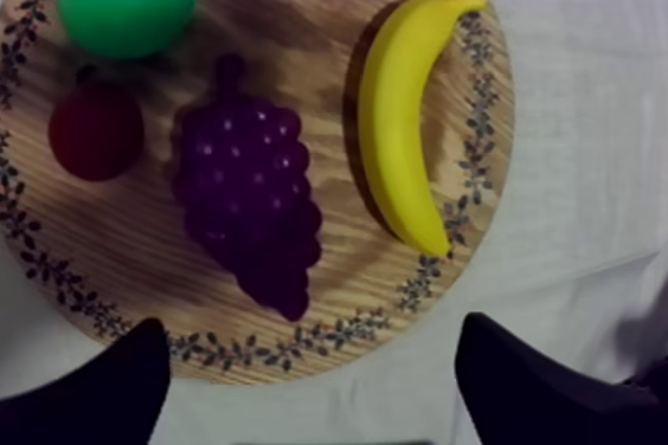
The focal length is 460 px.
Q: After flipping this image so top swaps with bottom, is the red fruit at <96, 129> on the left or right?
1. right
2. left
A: 2
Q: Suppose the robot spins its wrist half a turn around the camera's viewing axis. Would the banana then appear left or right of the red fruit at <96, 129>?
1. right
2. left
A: 2
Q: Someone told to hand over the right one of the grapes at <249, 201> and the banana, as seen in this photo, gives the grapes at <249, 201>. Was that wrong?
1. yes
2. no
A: 1
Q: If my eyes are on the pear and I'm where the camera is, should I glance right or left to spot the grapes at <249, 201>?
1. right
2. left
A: 1
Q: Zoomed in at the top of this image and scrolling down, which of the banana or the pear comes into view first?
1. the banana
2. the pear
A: 2
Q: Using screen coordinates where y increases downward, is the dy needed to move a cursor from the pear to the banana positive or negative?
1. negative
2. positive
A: 2
